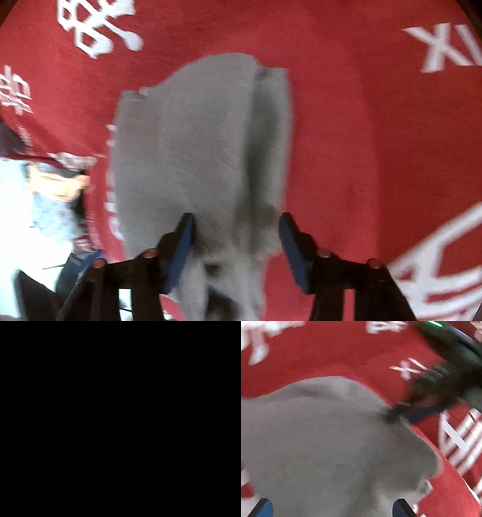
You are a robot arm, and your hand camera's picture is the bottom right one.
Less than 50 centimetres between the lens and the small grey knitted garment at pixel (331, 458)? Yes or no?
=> Yes.
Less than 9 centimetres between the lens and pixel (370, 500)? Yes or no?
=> No.
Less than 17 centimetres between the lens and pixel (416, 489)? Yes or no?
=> No.
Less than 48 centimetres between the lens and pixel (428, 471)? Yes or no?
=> Yes.
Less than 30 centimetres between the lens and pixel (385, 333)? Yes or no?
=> No.
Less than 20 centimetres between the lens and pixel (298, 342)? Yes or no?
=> No.
